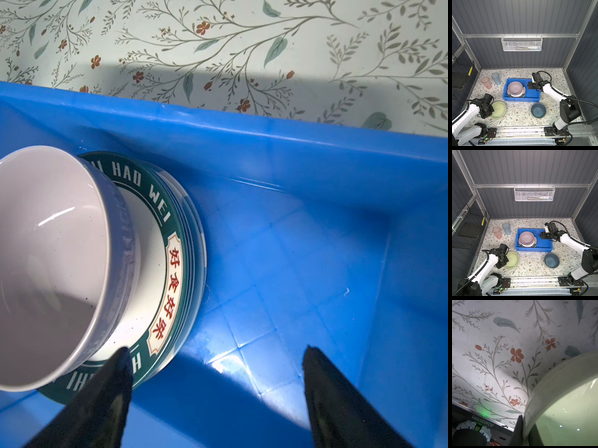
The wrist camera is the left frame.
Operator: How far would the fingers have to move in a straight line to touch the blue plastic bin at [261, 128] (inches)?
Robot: 4.4 in
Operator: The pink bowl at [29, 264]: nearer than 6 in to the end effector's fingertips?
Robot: No
